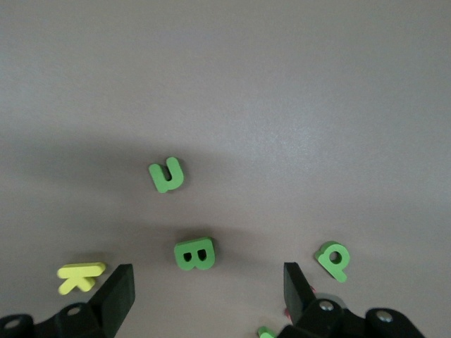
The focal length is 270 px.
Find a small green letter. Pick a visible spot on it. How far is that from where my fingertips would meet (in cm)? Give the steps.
Where the fingertips would meet: at (209, 269), depth: about 16.4 cm
Small green letter: at (334, 267), depth: about 22.8 cm
Ahead = object depth - fingertip depth = 22.8 - 16.4 = 6.4 cm
Right of the fingertips: about 10.1 cm
Down from the fingertips: about 2.2 cm
Total distance = sqrt(ahead^2 + right^2 + down^2) = sqrt(6.4^2 + 10.1^2 + 2.2^2) = 12.2 cm
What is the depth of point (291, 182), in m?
0.228
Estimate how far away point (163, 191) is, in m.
0.214
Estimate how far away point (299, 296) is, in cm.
11.7
